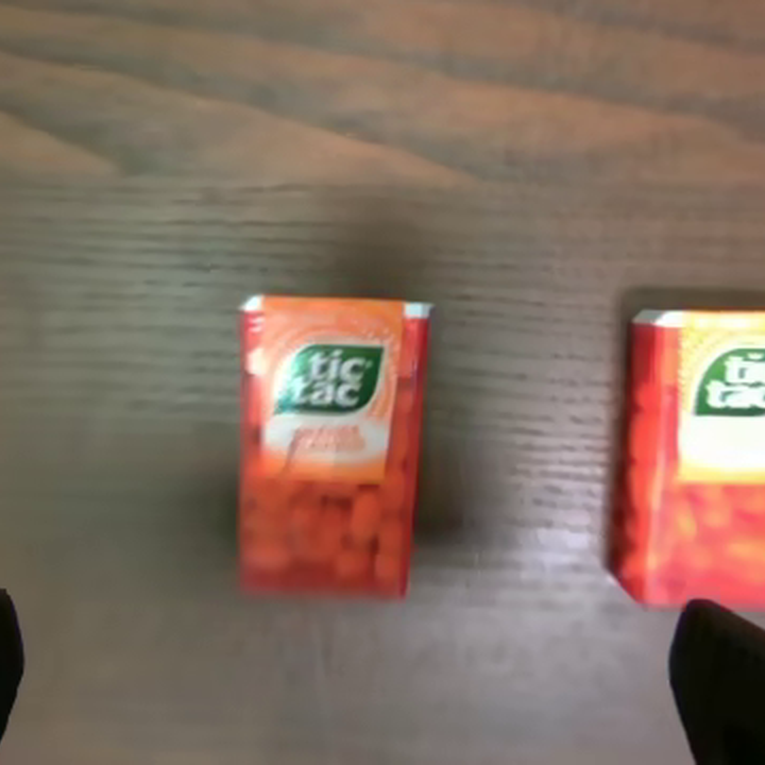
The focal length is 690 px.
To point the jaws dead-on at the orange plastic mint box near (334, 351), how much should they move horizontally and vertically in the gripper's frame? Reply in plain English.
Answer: Move the gripper 0.3 cm to the left and 2.0 cm up.
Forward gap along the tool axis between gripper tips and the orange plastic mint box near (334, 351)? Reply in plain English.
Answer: Still 5.3 cm.
